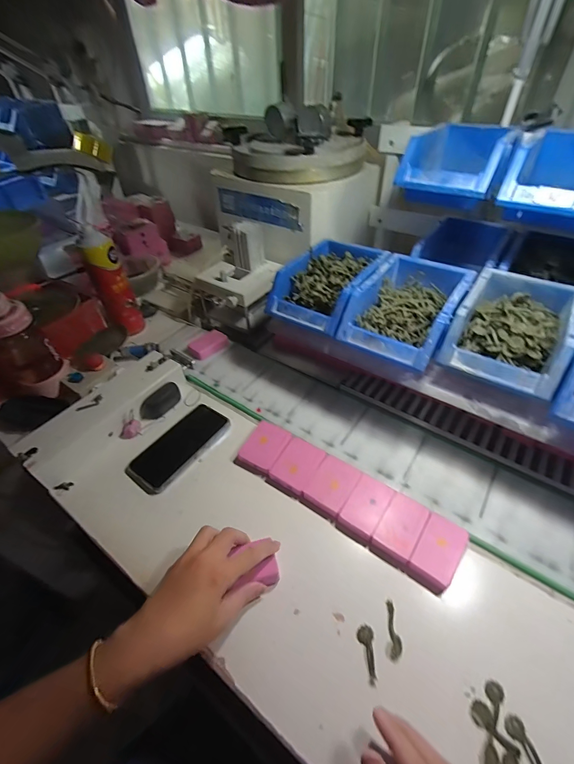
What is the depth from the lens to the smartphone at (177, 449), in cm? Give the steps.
Edges: (137, 484), (216, 411)
Real size parallel to the image plane ≈ 16.0 cm
Apparent size = √((216 - 137)² + (484 - 411)²) = 108 px
Focal length ≈ 340 px
Distance from the camera = focal length · real size / apparent size = 340 · 16.0 / 108 = 50.4 cm
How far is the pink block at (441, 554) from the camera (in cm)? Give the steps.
Edges: (453, 522), (423, 586)
Real size parallel to the image plane ≈ 7.9 cm
Apparent size = √((453 - 423)² + (586 - 522)²) = 71 px
Distance from the camera = focal length · real size / apparent size = 340 · 7.9 / 71 = 37.8 cm
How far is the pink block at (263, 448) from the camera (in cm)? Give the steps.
Edges: (277, 426), (247, 470)
Real size parallel to the image plane ≈ 7.7 cm
Apparent size = √((277 - 247)² + (470 - 426)²) = 53 px
Distance from the camera = focal length · real size / apparent size = 340 · 7.7 / 53 = 49.4 cm
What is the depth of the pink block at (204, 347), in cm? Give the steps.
Edges: (191, 356), (224, 334)
Real size parallel to the image plane ≈ 7.7 cm
Apparent size = √((224 - 191)² + (356 - 334)²) = 40 px
Distance from the camera = focal length · real size / apparent size = 340 · 7.7 / 40 = 65.5 cm
